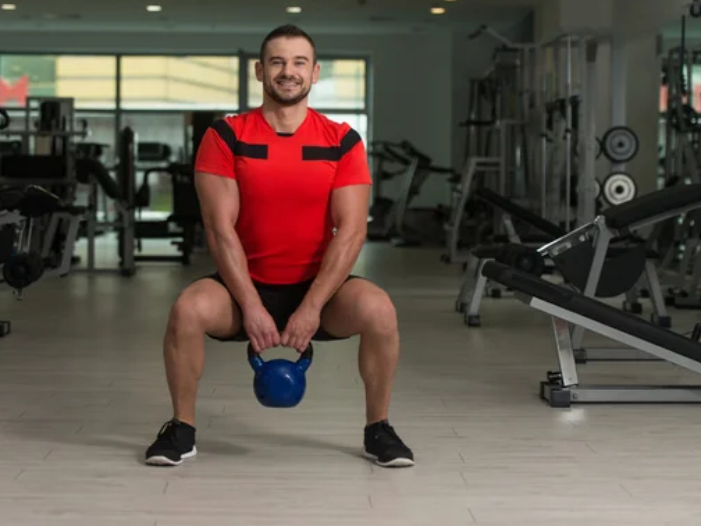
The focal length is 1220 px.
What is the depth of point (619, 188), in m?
7.664
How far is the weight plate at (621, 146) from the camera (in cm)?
785.5
